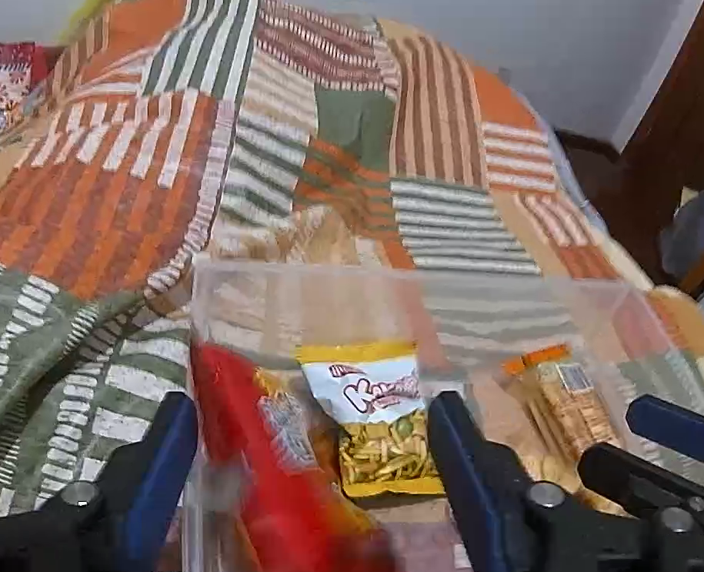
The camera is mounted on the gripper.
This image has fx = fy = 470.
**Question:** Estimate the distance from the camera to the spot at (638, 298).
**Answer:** around 25.3 centimeters

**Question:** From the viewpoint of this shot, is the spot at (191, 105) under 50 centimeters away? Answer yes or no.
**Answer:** yes

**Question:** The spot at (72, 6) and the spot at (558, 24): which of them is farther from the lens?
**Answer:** the spot at (558, 24)

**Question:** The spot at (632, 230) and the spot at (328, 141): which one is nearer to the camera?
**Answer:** the spot at (328, 141)

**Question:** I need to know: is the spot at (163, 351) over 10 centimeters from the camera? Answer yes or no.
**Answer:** yes

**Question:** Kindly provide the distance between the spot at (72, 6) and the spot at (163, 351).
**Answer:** around 136.1 centimeters

